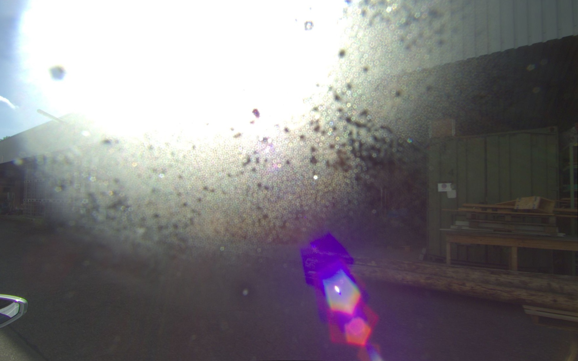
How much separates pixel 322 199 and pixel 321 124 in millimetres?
5727

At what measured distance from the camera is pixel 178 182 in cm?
3364

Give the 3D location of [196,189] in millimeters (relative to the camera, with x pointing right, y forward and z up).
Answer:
(-9990, 31702, -301)

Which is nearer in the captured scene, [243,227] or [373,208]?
[243,227]

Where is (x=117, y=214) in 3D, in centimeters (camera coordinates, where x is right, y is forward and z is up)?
(-872, 1501, -140)

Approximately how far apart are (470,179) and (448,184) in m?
0.46

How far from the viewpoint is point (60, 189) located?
16.4 metres

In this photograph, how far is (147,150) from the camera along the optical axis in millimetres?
21624

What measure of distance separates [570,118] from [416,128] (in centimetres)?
530

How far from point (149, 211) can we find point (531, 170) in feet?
48.1

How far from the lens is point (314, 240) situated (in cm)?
1069

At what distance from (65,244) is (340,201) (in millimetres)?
8835

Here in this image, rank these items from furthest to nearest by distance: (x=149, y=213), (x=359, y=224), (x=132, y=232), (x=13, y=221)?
(x=13, y=221) → (x=149, y=213) → (x=132, y=232) → (x=359, y=224)

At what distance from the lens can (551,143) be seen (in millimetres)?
5988

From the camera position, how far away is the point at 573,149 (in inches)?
209

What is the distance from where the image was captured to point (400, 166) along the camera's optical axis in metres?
19.7

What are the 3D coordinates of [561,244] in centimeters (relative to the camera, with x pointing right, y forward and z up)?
(446, 483, -92)

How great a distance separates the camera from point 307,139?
1665cm

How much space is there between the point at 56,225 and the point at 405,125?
16654 millimetres

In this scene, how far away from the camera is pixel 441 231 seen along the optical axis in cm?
704

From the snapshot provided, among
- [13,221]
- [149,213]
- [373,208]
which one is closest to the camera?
[373,208]

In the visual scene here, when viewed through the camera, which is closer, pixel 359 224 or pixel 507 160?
pixel 507 160

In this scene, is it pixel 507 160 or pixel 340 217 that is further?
pixel 340 217
